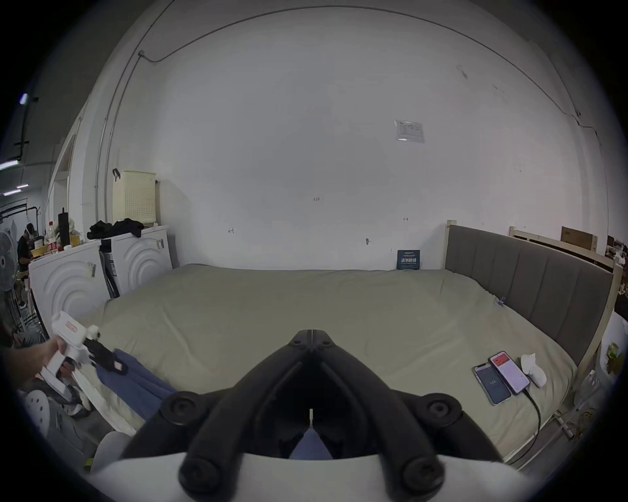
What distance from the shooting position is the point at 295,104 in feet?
3.401

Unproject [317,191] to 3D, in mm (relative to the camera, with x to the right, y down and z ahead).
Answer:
(20, -390, 1164)

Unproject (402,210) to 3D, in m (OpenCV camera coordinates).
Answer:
(0.589, -0.275, 1.132)

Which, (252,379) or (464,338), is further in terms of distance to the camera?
(464,338)

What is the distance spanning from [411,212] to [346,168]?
1.730 ft

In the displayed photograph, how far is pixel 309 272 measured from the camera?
112.9 cm

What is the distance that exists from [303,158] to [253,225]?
573mm

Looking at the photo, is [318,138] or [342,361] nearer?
[342,361]

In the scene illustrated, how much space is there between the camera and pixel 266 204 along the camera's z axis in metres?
1.212

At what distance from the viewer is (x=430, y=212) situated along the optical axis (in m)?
1.111

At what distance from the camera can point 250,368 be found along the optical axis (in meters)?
0.397

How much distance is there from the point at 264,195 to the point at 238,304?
767 millimetres

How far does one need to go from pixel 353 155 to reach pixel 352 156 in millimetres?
12

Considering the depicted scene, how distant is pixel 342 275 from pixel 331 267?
19.5 cm

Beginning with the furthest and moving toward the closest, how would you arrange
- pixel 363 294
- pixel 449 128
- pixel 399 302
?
pixel 449 128, pixel 363 294, pixel 399 302

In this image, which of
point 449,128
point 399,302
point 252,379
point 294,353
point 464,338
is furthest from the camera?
point 449,128

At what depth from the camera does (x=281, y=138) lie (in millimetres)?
1106

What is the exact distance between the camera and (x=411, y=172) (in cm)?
107.0

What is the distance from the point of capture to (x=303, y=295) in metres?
0.814

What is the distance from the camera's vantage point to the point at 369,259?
48.10 inches

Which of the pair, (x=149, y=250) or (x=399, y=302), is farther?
(x=149, y=250)

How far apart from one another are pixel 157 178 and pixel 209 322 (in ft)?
5.233

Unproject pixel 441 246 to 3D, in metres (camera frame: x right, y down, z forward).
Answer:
(0.921, -0.038, 1.148)
